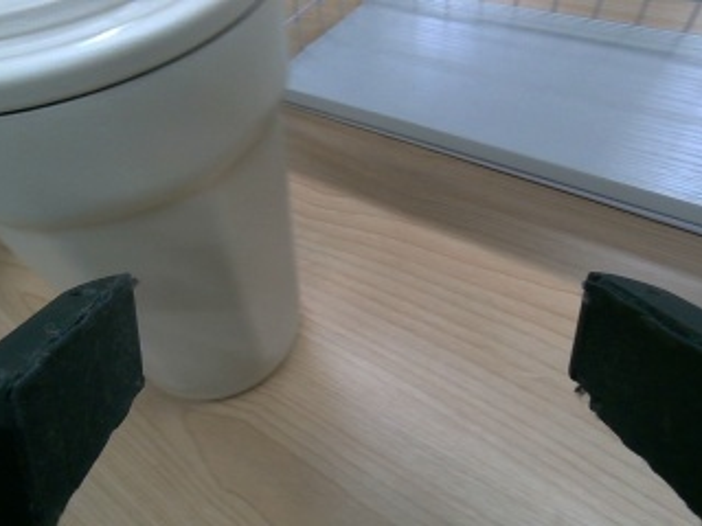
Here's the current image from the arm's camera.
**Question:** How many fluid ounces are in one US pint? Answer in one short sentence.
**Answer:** There are 16 US fluid ounces in one US pint.

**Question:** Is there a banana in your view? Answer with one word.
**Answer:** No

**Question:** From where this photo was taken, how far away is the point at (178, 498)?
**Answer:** It's about 16.1 cm away.

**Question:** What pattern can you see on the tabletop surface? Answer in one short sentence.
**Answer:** It has a light wood-grain pattern.

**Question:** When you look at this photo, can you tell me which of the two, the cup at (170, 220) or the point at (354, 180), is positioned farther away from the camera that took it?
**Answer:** The point at (354, 180) is the more distant one.

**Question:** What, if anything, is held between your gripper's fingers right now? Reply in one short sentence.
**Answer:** Nothing is held between my gripper's fingers.

